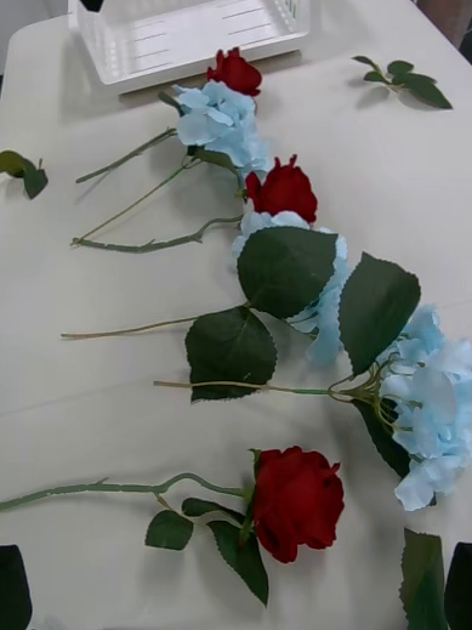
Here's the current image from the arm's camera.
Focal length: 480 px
depth of pixel [152, 304]

52.8 cm

Compute the depth difference, pixel [21, 339] minus pixel [294, 289].

10.2 cm

Pixel [456, 532] is how far from the camera?

36.4 cm

